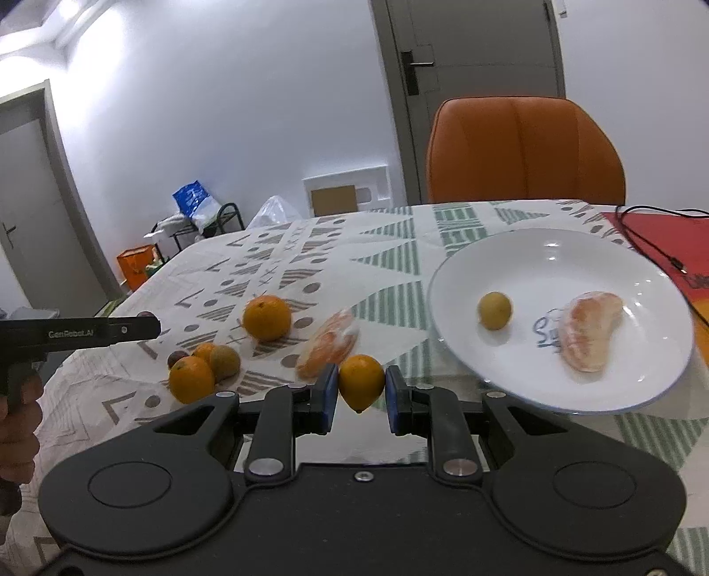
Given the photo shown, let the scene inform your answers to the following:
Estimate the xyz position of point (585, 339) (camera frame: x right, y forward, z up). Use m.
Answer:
(0.145, 0.181, -0.031)

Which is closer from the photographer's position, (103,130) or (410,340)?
(410,340)

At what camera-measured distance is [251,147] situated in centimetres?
162.2

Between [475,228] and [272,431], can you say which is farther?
[475,228]

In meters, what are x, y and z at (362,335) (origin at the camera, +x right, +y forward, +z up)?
(-0.001, 0.260, -0.034)

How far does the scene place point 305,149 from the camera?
1595 mm

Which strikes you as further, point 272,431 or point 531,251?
point 531,251

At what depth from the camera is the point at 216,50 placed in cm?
130.5

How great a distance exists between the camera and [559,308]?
0.765 feet

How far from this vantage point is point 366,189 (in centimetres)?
164.4

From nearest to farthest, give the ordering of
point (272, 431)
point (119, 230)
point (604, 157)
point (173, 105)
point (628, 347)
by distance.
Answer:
point (272, 431)
point (628, 347)
point (604, 157)
point (173, 105)
point (119, 230)

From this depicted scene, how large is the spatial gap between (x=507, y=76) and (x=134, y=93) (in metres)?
2.19

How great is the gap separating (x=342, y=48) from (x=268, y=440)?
1.70 m

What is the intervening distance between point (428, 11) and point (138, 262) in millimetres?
2400

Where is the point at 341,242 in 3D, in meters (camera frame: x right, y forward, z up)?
(-0.028, 0.413, 0.064)

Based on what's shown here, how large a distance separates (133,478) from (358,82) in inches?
66.13

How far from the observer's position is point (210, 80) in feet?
4.62

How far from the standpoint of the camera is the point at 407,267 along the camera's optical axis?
0.33m

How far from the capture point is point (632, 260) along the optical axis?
21.4cm

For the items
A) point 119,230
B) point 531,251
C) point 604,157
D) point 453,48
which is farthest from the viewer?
point 119,230

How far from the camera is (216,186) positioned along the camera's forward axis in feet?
5.83

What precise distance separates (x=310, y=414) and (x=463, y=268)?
20.5 centimetres

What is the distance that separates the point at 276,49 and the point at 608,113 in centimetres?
153.7
